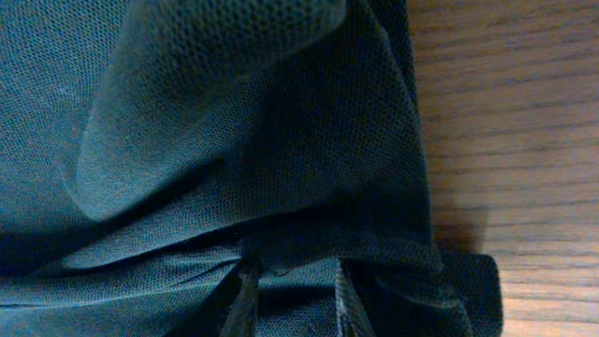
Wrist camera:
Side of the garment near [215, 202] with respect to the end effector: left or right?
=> left
